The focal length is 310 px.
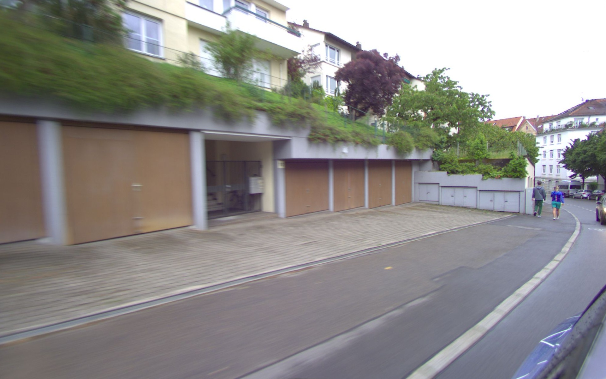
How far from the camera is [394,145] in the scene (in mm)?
16138

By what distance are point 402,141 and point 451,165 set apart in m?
5.10

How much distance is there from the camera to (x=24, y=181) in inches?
224

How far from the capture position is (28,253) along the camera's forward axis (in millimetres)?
5225

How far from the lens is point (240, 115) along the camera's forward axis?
8662mm

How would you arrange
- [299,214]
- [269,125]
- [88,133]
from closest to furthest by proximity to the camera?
[88,133] < [269,125] < [299,214]

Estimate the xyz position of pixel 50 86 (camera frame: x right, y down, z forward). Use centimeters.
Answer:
(-438, -169, 554)

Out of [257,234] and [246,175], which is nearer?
[257,234]

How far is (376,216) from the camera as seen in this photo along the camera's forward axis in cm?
1252

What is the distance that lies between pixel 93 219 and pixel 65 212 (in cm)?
50

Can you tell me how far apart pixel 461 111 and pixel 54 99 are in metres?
22.0

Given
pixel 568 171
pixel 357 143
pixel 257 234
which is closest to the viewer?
pixel 257 234

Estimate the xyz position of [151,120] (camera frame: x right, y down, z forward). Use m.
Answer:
(-3.37, -1.43, 7.14)

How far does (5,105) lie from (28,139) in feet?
2.06

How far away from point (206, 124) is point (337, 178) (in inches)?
283

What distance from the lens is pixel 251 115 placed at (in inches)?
356

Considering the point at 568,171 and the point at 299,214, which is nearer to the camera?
the point at 299,214

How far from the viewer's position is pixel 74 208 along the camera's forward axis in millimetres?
6244

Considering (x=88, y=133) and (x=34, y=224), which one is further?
(x=88, y=133)

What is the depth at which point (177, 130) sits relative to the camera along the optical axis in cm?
779

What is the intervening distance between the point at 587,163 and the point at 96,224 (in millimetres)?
62446

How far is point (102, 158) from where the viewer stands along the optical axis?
21.6 feet

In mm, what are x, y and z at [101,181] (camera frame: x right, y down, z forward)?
(-4152, -93, 6594)
